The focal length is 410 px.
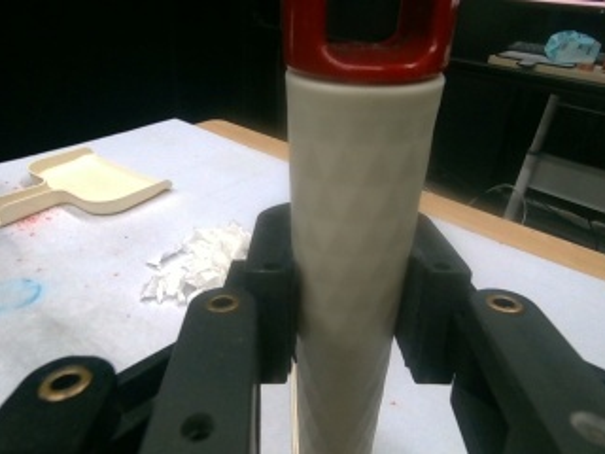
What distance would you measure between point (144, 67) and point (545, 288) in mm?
1355

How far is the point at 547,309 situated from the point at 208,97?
1.51 m

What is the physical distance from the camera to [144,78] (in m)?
1.37

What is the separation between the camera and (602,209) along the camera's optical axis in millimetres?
1469

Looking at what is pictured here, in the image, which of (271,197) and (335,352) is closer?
(335,352)

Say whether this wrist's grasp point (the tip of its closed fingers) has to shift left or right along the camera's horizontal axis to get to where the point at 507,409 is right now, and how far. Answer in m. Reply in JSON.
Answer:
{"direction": "right", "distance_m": 0.018}

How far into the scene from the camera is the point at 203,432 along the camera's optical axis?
49 millimetres

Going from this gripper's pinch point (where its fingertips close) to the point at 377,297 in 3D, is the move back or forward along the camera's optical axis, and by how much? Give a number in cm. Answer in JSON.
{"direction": "back", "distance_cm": 3.0}

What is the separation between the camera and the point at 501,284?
0.40m

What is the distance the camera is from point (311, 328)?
3.49 inches

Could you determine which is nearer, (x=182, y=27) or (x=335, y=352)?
(x=335, y=352)

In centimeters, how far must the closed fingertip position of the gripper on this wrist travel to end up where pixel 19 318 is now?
32.8

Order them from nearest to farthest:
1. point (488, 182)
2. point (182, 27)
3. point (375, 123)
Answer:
point (375, 123) < point (182, 27) < point (488, 182)

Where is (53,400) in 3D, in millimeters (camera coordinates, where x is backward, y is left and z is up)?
(-54, 33, -23)

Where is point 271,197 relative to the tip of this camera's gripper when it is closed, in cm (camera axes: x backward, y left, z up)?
(-41.3, 4.9, 4.4)

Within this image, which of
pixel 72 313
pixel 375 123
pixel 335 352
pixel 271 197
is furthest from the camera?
pixel 271 197

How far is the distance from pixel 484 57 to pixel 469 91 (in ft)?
0.51

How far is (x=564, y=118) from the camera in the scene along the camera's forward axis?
4.736 ft

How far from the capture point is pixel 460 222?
526 millimetres

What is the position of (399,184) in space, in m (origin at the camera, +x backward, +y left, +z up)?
(-0.071, -0.017, 0.007)

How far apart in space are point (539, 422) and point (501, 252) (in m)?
0.44

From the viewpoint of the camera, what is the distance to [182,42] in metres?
1.45

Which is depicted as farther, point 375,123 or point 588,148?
point 588,148

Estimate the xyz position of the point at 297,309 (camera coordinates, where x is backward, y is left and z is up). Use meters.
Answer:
(-0.090, 0.001, -0.018)

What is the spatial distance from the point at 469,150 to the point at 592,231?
620mm

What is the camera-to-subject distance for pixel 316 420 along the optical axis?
0.10 metres

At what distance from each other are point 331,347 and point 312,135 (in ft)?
0.15
